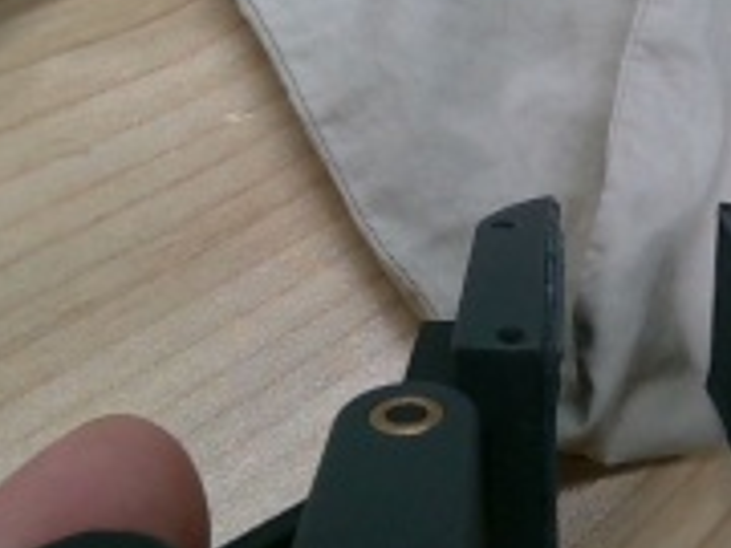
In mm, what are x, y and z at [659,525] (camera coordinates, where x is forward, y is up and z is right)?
(100, -30, 34)

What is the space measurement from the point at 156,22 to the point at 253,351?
0.055 meters

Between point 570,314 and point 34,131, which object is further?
point 34,131

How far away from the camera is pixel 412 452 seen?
0.064 metres

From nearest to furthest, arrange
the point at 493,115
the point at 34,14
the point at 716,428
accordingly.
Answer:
1. the point at 716,428
2. the point at 493,115
3. the point at 34,14

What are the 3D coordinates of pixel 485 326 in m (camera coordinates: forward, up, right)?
(0.073, -0.004, 0.010)

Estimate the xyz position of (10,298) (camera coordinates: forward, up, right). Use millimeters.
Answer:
(116, -3, -41)

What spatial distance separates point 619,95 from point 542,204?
30mm

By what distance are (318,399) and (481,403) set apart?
0.133 ft

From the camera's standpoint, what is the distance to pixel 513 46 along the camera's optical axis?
122 millimetres

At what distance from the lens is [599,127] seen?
0.114 m

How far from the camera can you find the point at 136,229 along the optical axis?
0.120 metres

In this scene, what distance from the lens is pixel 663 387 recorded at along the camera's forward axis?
0.093 meters

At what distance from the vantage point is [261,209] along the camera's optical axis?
0.399ft

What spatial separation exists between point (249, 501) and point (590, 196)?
5.3cm

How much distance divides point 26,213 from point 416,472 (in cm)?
7.7

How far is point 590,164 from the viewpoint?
0.110m

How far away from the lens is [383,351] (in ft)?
0.364

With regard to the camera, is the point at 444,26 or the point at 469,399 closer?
the point at 469,399

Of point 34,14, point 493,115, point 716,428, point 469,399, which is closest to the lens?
point 469,399

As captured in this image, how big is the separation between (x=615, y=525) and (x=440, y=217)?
41 mm

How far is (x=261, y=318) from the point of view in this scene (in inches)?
4.48

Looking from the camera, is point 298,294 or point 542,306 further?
point 298,294
